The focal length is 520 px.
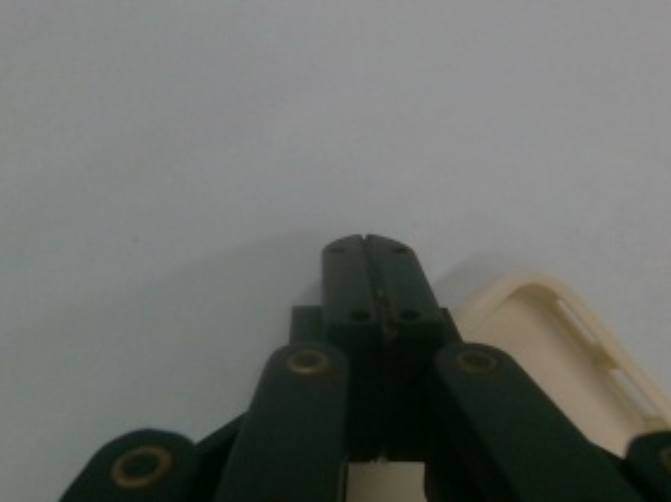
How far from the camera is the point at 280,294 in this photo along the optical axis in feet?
0.357

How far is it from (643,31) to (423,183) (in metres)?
0.101

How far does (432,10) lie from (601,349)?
0.100m

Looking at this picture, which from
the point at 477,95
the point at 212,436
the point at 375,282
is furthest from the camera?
the point at 477,95

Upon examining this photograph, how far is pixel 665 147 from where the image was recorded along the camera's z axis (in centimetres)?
15.3

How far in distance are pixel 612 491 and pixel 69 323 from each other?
0.297 feet

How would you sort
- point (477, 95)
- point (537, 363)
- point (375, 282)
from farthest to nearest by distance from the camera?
point (477, 95), point (537, 363), point (375, 282)

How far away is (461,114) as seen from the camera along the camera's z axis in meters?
0.137

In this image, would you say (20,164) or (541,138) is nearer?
(20,164)

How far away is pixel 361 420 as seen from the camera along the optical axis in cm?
7.5

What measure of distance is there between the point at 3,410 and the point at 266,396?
5.8 centimetres

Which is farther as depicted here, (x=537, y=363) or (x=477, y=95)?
(x=477, y=95)

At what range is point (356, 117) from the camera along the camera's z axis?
12.8 cm

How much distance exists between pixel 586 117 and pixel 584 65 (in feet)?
0.060

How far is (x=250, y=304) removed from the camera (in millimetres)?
106

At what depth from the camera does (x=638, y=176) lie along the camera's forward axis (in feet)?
0.480

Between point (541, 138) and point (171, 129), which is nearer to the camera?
point (171, 129)

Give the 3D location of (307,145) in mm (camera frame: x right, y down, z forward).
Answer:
(-7, -25, 122)

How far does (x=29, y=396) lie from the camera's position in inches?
3.56

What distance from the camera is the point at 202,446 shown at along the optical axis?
63 mm

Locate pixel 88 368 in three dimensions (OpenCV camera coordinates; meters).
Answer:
(-0.046, 0.022, 0.095)

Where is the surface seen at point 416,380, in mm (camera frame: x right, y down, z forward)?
(11, 19, 75)

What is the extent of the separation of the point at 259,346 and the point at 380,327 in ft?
0.122
